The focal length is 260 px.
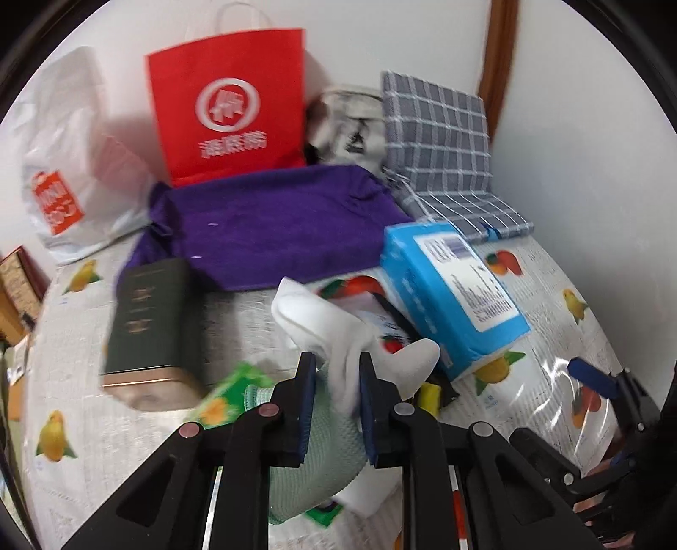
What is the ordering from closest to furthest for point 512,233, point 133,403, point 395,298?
1. point 133,403
2. point 395,298
3. point 512,233

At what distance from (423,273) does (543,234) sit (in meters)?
0.512

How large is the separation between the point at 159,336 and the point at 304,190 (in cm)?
31.9

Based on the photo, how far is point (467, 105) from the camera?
35.4cm

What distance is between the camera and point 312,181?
39.7 cm

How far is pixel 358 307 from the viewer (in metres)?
0.249

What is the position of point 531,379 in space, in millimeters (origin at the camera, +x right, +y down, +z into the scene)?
(215, 94, 212)

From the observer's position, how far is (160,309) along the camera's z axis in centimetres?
17.1

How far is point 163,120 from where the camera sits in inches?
9.90

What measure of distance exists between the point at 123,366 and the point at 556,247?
75.6cm

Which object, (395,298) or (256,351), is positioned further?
(395,298)

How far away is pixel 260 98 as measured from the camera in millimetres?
283

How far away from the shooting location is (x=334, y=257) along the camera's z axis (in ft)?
0.881

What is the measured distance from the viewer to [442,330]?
0.202 meters

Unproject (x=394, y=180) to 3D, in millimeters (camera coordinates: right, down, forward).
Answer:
(92, -175, 370)

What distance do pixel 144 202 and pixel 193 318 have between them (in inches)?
10.47

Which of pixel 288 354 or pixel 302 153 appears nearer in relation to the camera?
pixel 288 354

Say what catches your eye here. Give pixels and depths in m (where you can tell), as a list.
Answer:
- white soft cloth [322, 321]
- purple towel [271, 229]: 0.327 m
- red paper bag [228, 105]: 0.274 m
- green packet [224, 397]: 0.166 m
- mint-green knit cloth [315, 448]
- dark green tin [152, 325]: 0.160 m
